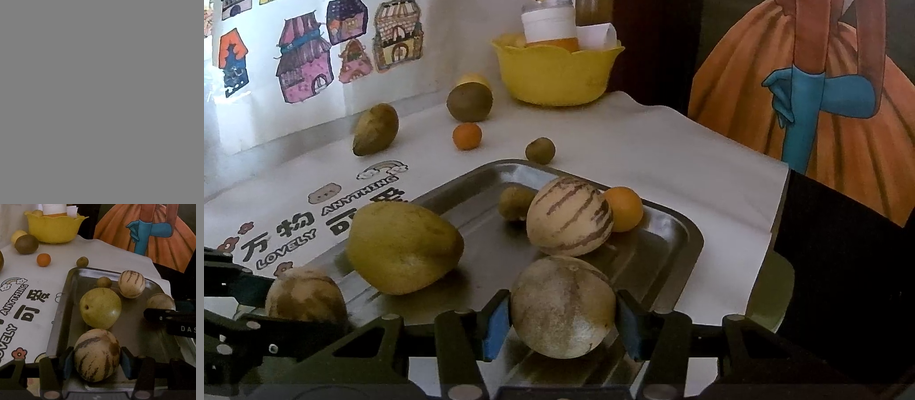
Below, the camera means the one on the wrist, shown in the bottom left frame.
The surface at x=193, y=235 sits 0.710 m from the camera.
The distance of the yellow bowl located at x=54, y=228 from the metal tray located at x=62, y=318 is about 0.329 m.
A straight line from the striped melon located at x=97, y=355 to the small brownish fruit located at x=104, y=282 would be 0.176 m long.
